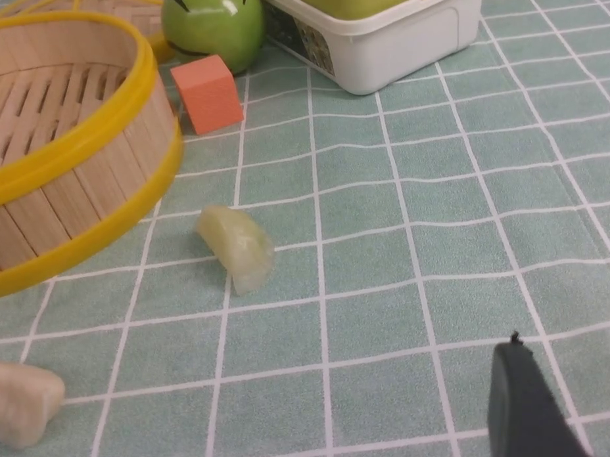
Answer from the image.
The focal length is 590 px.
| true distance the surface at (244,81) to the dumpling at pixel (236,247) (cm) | 20.7 |
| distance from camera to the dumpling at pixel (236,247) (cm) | 30.5 |
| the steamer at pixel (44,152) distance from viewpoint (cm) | 30.8 |
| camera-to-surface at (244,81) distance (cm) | 47.1 |
